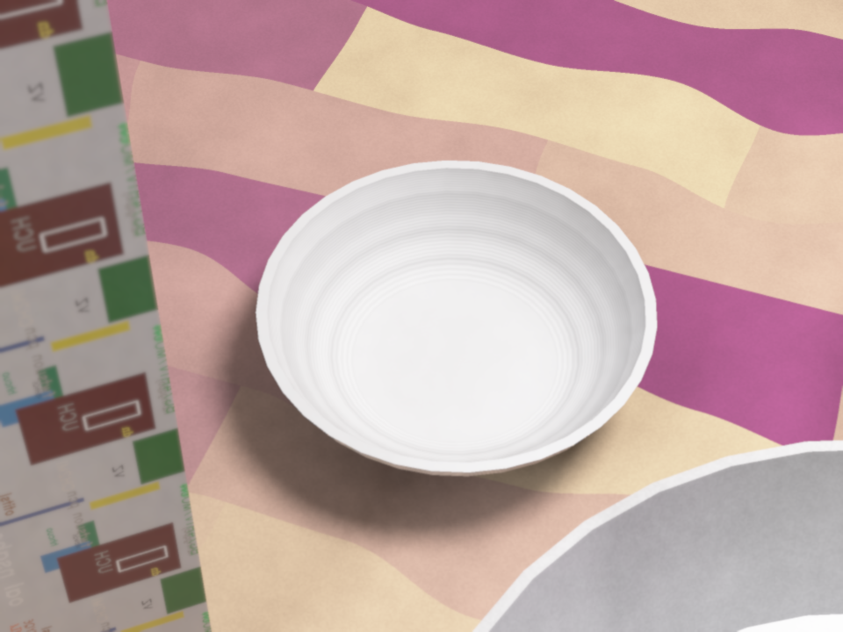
Along the viewing direction, how far away is the bowl at (456, 317)? No need to be exact. Answer in a sentence.
The depth of the bowl at (456, 317) is 0.55m.
Depth estimate for the spot at (84, 103), please. No need to be exact. Answer in a sentence.
The scene depth at the spot at (84, 103) is 0.31m.
I need the actual distance from the spot at (32, 106) to the bowl at (456, 317), not the on-screen one. No need to be exact. Answer in a sentence.
A straight line from the spot at (32, 106) to the bowl at (456, 317) would be 0.26m long.
I'd like the distance from the camera to the spot at (25, 461). No need to be exact. Answer in a sentence.
From the viewpoint of this photo, the spot at (25, 461) is 0.37m away.
Compute the depth of the spot at (508, 194) in camera coordinates. No need to be exact. Answer in a sentence.
The distance from the camera to the spot at (508, 194) is 0.55m.
